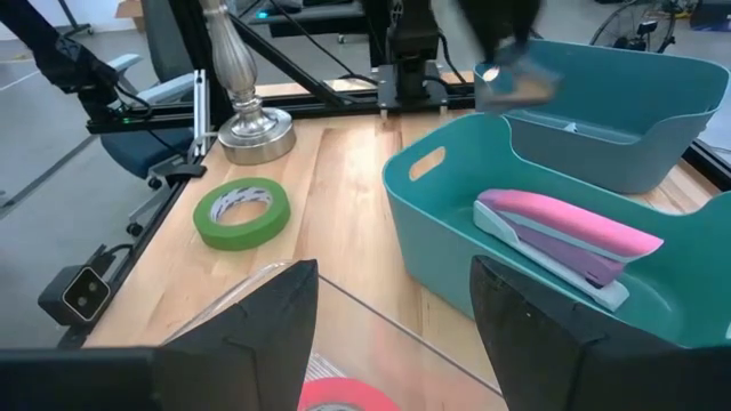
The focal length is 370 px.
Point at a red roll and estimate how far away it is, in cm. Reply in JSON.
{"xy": [344, 392], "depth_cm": 28.1}
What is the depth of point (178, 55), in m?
1.720
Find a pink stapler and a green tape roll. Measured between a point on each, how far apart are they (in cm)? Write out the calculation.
Pink stapler: pixel (583, 244), depth ≈ 33.2 cm
Green tape roll: pixel (244, 235), depth ≈ 44.0 cm
Offset across the image ≈ 33.9 cm
Depth offset = 44.0 − 33.2 = 10.8 cm
Distance = √(offset across the image² + depth offset²) = √(33.9² + 10.8²) = 35.6 cm
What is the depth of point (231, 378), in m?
0.049
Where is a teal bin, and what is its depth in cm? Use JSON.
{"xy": [676, 281], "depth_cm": 33.4}
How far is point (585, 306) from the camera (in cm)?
7.4
